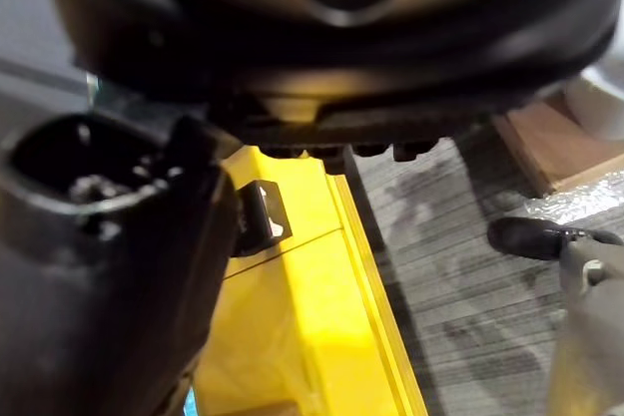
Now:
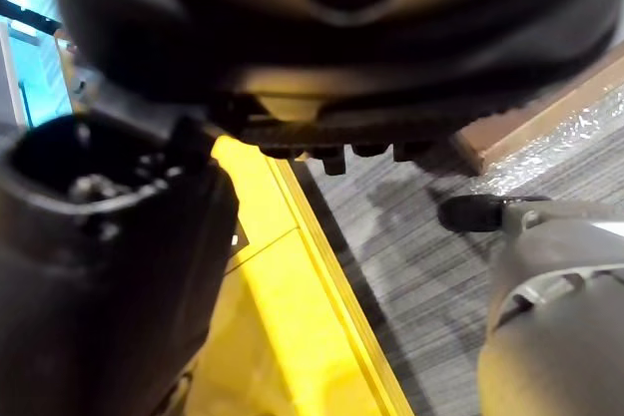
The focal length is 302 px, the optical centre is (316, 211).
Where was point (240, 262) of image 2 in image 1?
[280, 252]
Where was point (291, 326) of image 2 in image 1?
[321, 322]
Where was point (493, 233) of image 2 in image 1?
[546, 263]
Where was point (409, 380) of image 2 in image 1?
[430, 391]
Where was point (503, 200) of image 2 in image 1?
[565, 230]
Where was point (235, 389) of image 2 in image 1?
[260, 369]
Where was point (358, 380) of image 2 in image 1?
[382, 388]
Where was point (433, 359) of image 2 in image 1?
[457, 376]
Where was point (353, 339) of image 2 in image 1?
[383, 348]
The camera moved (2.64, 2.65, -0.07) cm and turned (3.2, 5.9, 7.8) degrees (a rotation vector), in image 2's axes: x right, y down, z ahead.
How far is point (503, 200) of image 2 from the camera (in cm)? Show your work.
Same point in image 1: (565, 230)
Lens distortion: small
With the camera's turn undone = (565, 230) rotated by (-3.2, -5.9, -7.8) degrees = (518, 215)
Disparity in x = 518 - 503 = 15 px
Pixels from centre = 518 - 316 = 202 px
Depth = (focal length × move right - pixels from centre × move ahead) / disparity = (302 × 2.64 - 202 × (-0.07)) / 15 = (797.28 - (-14.14)) / 15 = 811.42 / 15 = 54.1 cm
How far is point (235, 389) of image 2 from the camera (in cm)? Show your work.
Same point in image 1: (260, 369)
Lens distortion: small
With the camera's turn undone = (260, 369) rotated by (-3.2, -5.9, -7.8) degrees = (249, 404)
Disparity in y = 404 - 389 = 15 px
Pixels from centre = 404 - 211 = 193 px
Depth = (focal length × move down - pixels from centre × move ahead) / disparity = (302 × 2.65 - 193 × (-0.07)) / 15 = (800.3 - (-13.51)) / 15 = 813.81 / 15 = 54.3 cm
